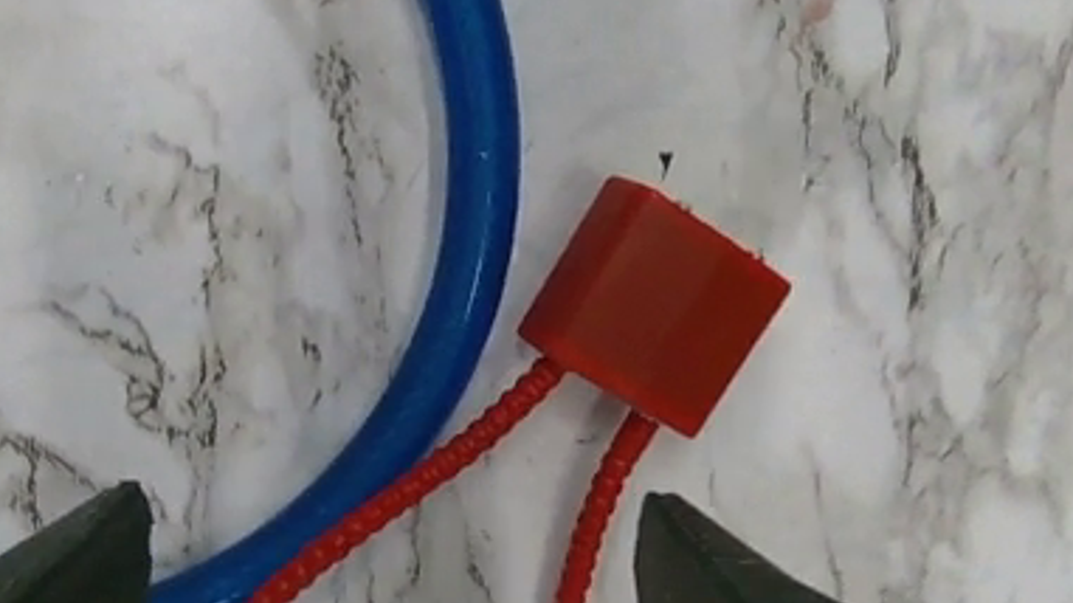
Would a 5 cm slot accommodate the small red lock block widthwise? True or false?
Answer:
true
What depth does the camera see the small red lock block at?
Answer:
Estimated at 17.2 cm.
